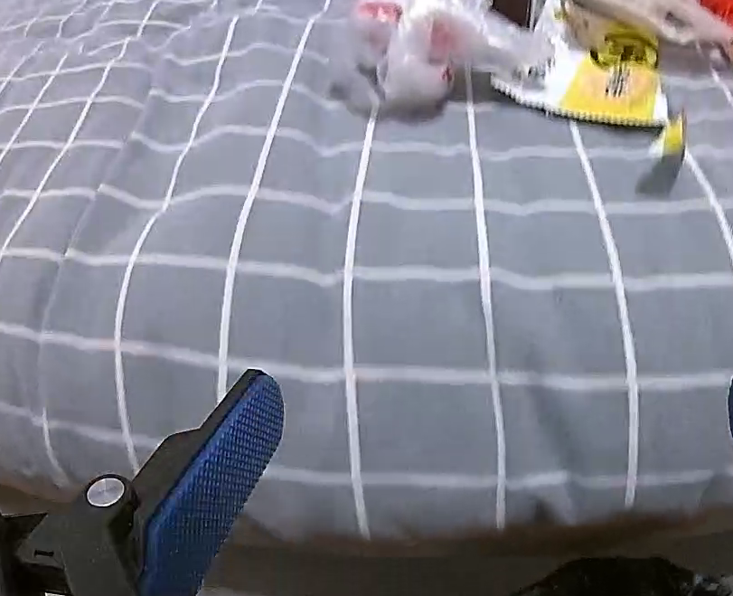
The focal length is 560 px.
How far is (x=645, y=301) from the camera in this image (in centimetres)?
17.7

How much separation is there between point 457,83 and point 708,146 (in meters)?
0.132

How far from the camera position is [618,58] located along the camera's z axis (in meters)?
0.270

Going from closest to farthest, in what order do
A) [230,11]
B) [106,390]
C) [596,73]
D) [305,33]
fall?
[106,390], [596,73], [305,33], [230,11]

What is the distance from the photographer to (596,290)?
18.2 cm

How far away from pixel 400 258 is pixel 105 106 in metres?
0.211

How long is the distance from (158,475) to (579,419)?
137mm

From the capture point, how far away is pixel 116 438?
20.6 centimetres

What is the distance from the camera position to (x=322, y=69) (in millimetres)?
283

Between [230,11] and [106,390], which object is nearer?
[106,390]

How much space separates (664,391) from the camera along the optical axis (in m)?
0.167

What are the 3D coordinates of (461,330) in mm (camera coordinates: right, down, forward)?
(32, 11, 186)

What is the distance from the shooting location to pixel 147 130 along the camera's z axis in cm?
26.9

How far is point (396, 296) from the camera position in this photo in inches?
7.66

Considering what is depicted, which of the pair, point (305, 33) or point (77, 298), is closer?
point (77, 298)

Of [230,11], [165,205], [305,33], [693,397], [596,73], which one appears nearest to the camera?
[693,397]

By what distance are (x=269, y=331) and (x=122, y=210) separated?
102 millimetres

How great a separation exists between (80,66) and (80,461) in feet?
0.830

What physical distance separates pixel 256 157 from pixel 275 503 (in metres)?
0.143

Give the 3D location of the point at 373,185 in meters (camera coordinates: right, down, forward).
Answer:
(0.002, -0.046, 0.227)

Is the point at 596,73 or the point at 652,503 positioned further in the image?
the point at 596,73

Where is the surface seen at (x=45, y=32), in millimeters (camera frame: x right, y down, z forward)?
(-288, -203, 376)

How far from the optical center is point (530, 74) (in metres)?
0.262
